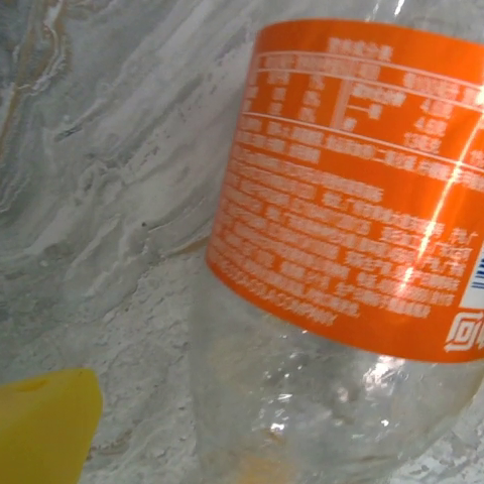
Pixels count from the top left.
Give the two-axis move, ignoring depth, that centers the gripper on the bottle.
Slide 0.010 m to the right and 0.062 m up.
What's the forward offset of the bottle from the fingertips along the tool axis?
That'd be 0.008 m.
